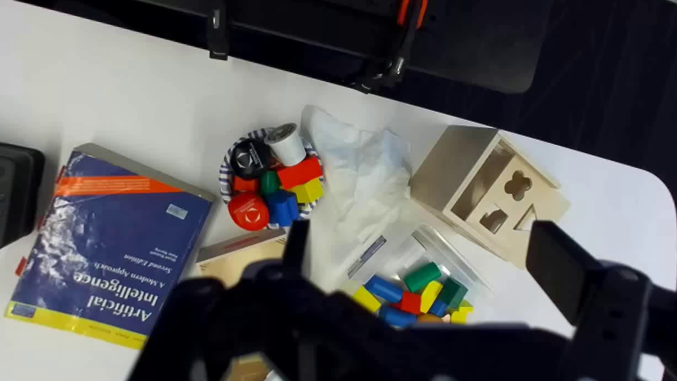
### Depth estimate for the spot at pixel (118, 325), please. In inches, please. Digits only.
23

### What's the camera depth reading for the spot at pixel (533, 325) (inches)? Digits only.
32

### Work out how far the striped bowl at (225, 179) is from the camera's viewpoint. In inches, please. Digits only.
23

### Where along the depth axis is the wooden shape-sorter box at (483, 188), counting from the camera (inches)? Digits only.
23

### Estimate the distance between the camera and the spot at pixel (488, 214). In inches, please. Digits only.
23

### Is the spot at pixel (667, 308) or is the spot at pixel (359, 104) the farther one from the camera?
spot at pixel (359, 104)

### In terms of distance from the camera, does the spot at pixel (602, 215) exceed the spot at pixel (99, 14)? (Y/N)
Y

